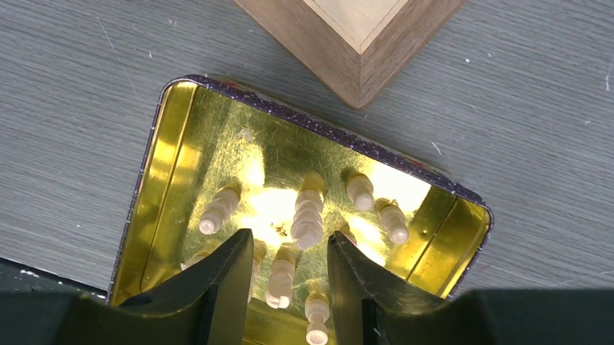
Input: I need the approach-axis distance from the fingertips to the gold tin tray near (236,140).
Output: 80 millimetres in the pointing direction.
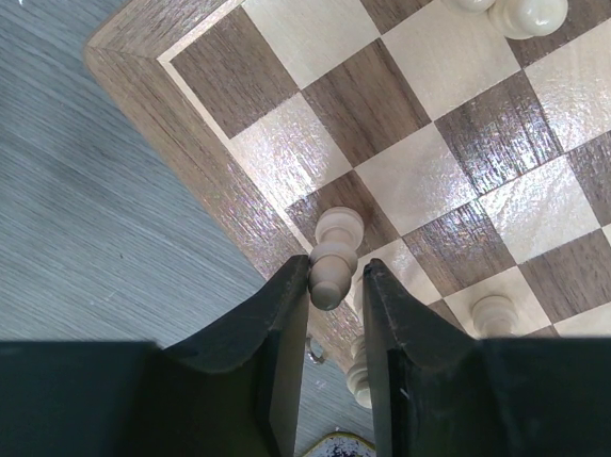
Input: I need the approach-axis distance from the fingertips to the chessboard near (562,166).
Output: 22 millimetres in the pointing direction.
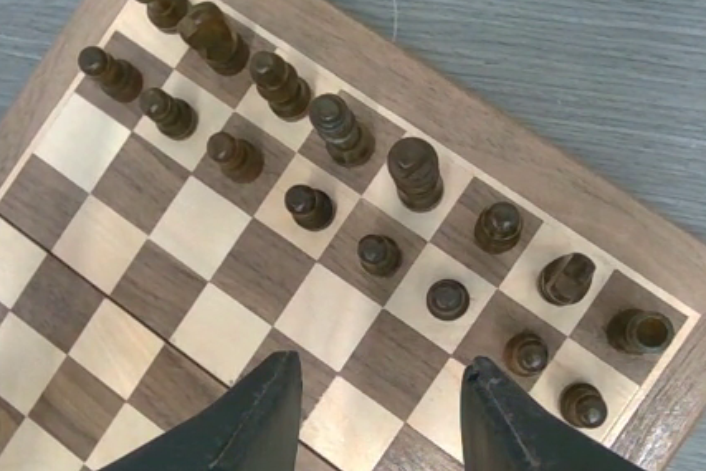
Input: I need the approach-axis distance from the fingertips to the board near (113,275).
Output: 102 millimetres in the pointing direction.
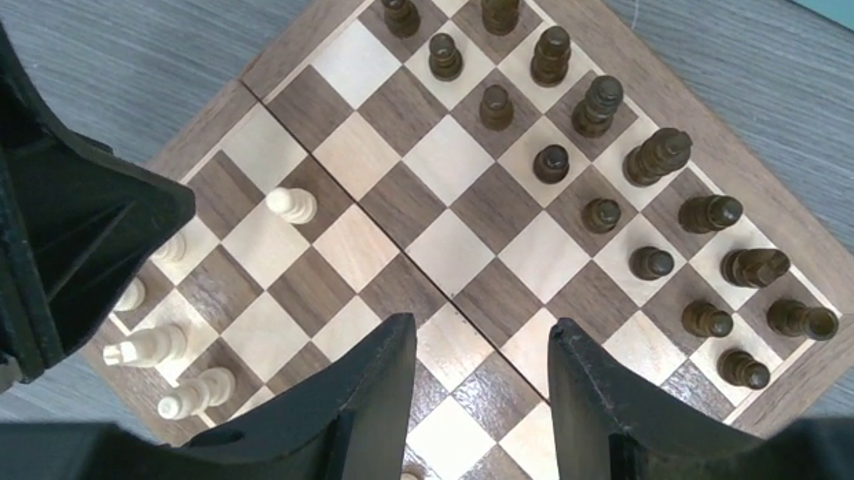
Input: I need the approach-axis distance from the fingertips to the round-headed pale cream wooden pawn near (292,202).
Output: 95 millimetres in the pointing direction.
